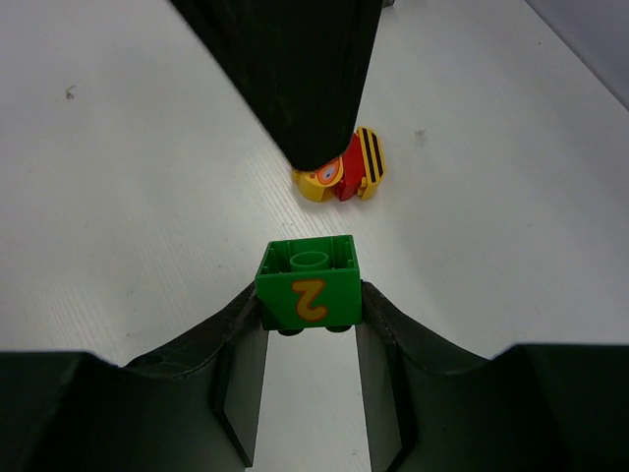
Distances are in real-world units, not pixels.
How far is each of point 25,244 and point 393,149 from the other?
13.59 inches

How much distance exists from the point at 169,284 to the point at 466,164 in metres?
0.31

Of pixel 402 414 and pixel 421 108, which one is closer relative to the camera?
pixel 402 414

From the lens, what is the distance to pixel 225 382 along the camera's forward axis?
8.0cm

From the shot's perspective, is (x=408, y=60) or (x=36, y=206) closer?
(x=36, y=206)

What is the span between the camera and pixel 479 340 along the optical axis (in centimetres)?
33.3

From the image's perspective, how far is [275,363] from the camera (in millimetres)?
308

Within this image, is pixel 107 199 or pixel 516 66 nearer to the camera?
pixel 107 199

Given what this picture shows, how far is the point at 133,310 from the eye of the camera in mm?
311

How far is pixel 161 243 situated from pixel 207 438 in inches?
11.37

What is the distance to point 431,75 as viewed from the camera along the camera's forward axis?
1.439ft

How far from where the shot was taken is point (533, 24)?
0.49m

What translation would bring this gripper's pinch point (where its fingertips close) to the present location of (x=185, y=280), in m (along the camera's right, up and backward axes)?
(-0.105, -0.018, -0.175)

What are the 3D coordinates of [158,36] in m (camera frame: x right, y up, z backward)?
(-0.165, 0.214, -0.415)

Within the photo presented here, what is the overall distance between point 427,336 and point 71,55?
0.46 metres

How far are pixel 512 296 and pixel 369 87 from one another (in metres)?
0.26

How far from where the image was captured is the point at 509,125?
42.5 centimetres

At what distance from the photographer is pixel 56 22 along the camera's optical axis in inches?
16.04

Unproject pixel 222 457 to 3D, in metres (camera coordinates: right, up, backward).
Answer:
(-0.018, -0.046, -0.078)

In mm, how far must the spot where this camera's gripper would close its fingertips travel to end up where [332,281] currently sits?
34

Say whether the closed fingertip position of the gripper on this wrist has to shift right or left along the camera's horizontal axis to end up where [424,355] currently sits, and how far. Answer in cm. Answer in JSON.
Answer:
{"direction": "right", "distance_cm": 2.2}

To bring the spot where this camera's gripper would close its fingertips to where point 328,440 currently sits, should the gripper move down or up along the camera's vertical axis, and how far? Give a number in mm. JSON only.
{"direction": "down", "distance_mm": 135}

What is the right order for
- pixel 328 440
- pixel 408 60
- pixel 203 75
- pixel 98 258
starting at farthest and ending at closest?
pixel 408 60, pixel 203 75, pixel 98 258, pixel 328 440

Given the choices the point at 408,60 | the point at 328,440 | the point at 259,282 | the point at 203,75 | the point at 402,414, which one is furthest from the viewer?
the point at 408,60

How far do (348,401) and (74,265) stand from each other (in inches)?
9.84

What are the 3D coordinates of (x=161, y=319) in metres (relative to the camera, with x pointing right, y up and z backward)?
(-0.120, -0.068, -0.311)

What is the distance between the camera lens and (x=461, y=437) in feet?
0.16
